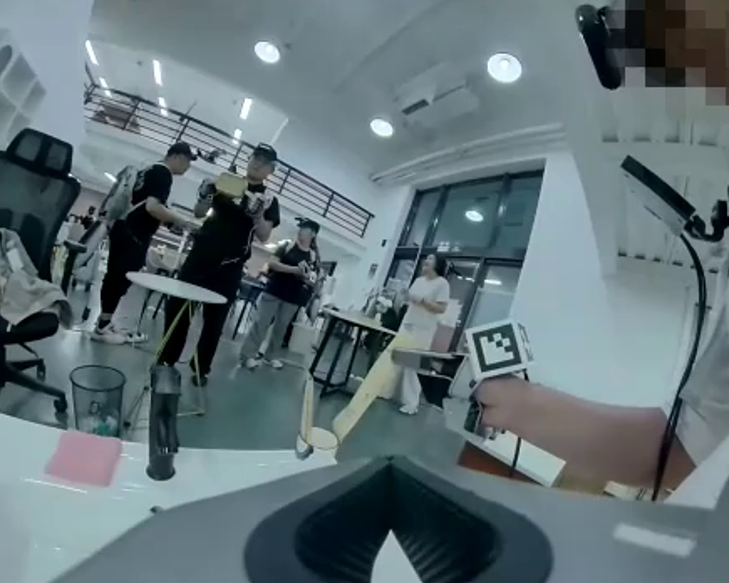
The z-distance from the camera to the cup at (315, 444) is thirty-nine centimetres.
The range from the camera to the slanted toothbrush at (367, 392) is forty centimetres.
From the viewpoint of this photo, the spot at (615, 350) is two hundred eighteen centimetres away.
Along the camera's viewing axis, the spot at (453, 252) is five hundred seven centimetres out.
